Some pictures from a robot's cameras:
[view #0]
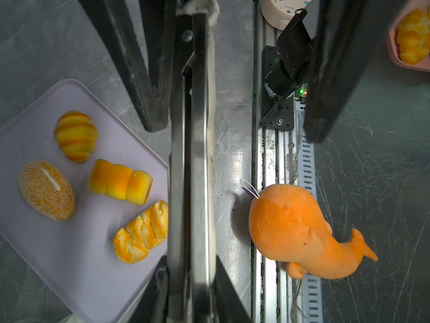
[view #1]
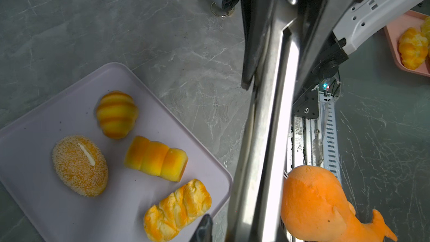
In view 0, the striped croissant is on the left.
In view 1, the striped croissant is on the left.
